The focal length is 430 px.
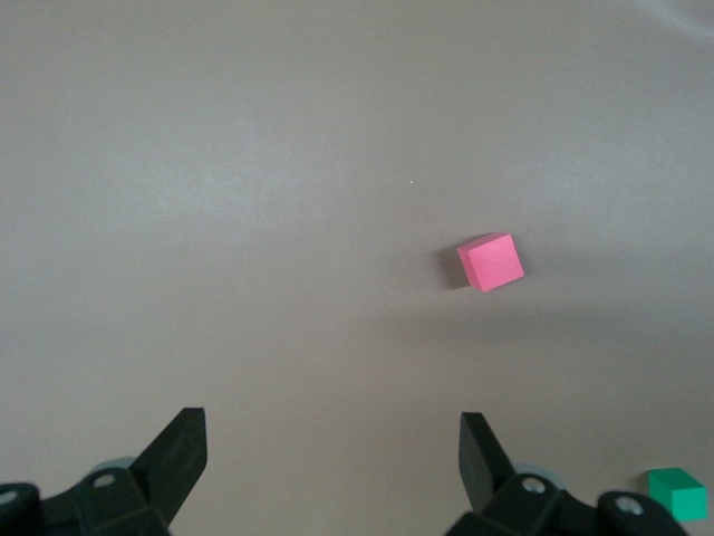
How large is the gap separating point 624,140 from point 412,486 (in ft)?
1.951

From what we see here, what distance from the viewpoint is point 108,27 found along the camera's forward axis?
1.897 ft

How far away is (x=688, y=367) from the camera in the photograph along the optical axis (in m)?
0.644

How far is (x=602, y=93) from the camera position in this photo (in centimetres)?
59.3

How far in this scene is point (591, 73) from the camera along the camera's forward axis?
589 millimetres

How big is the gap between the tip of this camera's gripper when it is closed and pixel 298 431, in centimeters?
52.6

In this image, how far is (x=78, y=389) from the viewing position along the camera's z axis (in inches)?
25.26

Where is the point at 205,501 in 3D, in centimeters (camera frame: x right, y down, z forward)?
(-24.0, 35.5, 66.5)

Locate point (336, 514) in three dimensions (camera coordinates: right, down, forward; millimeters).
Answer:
(-38, 376, 670)

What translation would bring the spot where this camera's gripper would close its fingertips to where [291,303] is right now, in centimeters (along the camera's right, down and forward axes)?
(-8.9, -1.8, 46.3)

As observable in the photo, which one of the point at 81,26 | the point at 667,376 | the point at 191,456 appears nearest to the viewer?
the point at 191,456

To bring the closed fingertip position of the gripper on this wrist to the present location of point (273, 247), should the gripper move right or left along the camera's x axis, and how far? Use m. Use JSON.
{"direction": "left", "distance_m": 0.113}

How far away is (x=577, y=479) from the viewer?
2.184 feet

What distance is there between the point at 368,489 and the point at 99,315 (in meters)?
0.480

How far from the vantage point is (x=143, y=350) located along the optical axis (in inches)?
24.99

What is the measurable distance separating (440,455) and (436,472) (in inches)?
1.18

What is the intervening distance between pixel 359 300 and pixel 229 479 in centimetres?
34.4

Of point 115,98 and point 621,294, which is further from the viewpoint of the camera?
point 621,294

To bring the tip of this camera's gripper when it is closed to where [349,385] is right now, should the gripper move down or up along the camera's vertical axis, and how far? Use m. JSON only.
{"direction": "down", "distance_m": 0.106}

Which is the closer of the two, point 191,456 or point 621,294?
point 191,456

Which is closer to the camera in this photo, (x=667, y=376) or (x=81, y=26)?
(x=81, y=26)

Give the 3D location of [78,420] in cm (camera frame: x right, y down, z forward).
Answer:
(-42.6, 22.3, 64.7)

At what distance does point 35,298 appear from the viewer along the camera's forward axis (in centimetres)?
62.4

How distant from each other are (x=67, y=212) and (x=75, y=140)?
102 millimetres

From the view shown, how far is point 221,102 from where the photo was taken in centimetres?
59.1

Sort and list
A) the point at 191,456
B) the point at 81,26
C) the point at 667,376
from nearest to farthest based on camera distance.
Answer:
the point at 191,456 < the point at 81,26 < the point at 667,376

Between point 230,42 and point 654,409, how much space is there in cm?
81.4
